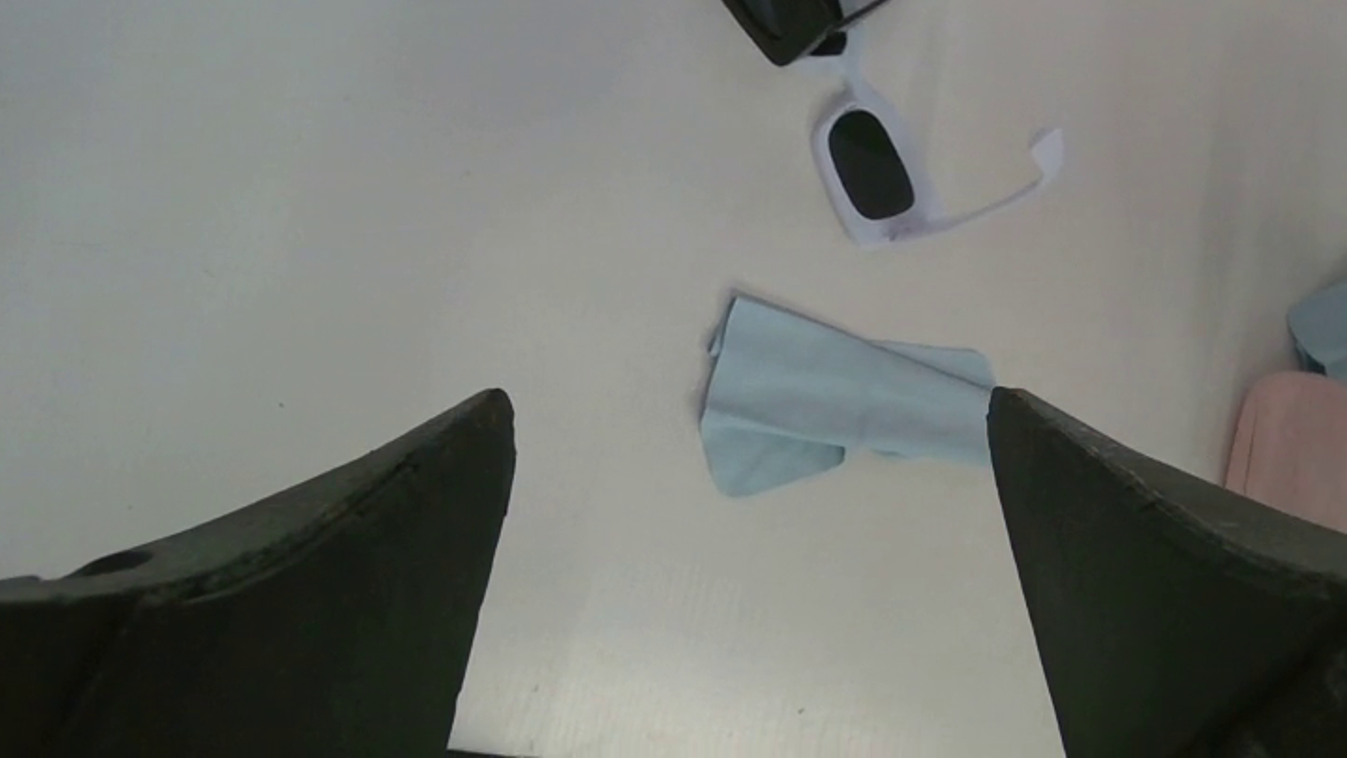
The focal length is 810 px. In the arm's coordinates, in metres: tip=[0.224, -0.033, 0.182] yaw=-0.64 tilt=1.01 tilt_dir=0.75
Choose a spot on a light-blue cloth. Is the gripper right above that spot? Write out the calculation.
Light-blue cloth: at (818, 393)
Where the gripper would land: (627, 400)
Offset right in the picture: about 0.079 m
Offset up in the picture: about 0.003 m
Picture right, in the arm's axes = (cos(yaw), sin(yaw)) = (cos(-0.64), sin(-0.64)) = (0.802, -0.597)
Picture up, in the arm's axes = (-sin(yaw), cos(yaw)) = (0.597, 0.802)
Move = offset right * picture right + offset up * picture up = 0.079 * (0.802, -0.597) + 0.003 * (0.597, 0.802) = (0.065, -0.045) m
New position = tip + move = (0.224, -0.033) + (0.065, -0.045) = (0.289, -0.078) m
Length of the move = sqrt(0.065^2 + (-0.045)^2) = 0.079 m
Lined up (within 0.02 m)? 0.079 >= 0.02, so no
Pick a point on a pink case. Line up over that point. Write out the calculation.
Pink case: at (1301, 449)
Where the gripper would land: (627, 400)
Offset right in the picture: about 0.315 m
Offset up in the picture: about -0.025 m
Picture right, in the arm's axes = (cos(yaw), sin(yaw)) = (cos(-0.64), sin(-0.64)) = (0.802, -0.597)
Picture up, in the arm's axes = (-sin(yaw), cos(yaw)) = (0.597, 0.802)
Move = offset right * picture right + offset up * picture up = 0.315 * (0.802, -0.597) + (-0.025) * (0.597, 0.802) = (0.238, -0.208) m
New position = tip + move = (0.224, -0.033) + (0.238, -0.208) = (0.462, -0.241) m
Length of the move = sqrt(0.238^2 + (-0.208)^2) = 0.316 m
Lined up before moving (within 0.02 m)? 0.316 >= 0.02, so no
